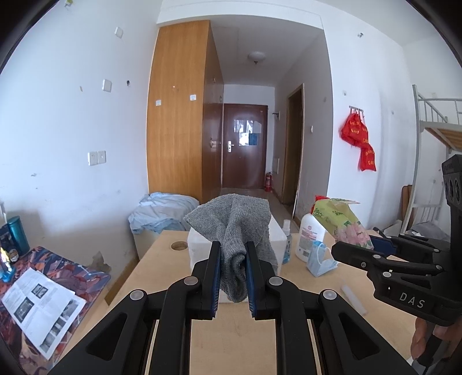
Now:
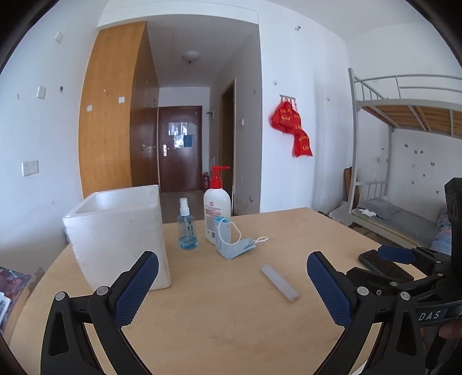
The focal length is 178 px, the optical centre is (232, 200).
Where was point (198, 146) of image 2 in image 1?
[263, 146]
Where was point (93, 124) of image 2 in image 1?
[163, 119]
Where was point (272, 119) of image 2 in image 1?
[342, 131]
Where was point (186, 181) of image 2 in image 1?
[248, 178]
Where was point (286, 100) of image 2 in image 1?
[355, 112]
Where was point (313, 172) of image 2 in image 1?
[375, 187]
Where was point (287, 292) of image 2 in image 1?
[359, 308]
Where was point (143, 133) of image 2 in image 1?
[210, 129]
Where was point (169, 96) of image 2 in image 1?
[233, 92]
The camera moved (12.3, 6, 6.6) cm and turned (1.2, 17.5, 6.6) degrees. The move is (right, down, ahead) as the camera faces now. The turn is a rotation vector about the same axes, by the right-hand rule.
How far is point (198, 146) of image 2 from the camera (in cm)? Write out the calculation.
Match in image 1: (263, 146)
Lens distortion: small
With the camera's turn undone = (263, 146) rotated by (-1.2, -17.5, -6.6) degrees = (202, 150)
Parallax in x = 202 - 198 = 4 px, too small to triangulate
Depth: about 397.3 cm
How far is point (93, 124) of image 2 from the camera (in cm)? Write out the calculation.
Match in image 1: (163, 119)
Lens distortion: too large to triangulate
Depth: about 118.4 cm
